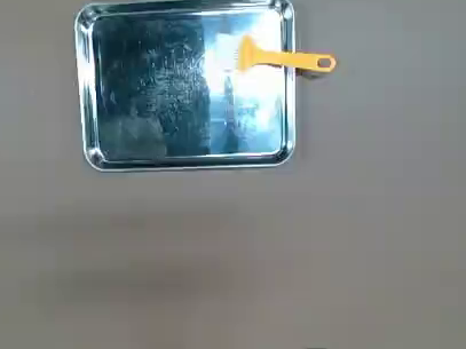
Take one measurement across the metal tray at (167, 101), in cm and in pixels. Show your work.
True size ≈ 26.6 cm
Edges: (79, 86), (293, 78)
Size in the image = √((293 - 79)² + (86 - 78)²) = 214 px
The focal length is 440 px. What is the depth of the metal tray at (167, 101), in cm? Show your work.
Depth = focal length × true size / size in the image = 440 × 26.6 / 214 = 54.7 cm
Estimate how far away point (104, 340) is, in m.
0.622
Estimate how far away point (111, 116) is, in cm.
56.9
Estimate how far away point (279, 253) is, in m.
0.585
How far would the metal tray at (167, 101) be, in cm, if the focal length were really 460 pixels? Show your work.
Depth = focal length × true size / size in the image = 460 × 26.6 / 214 = 57.2 cm
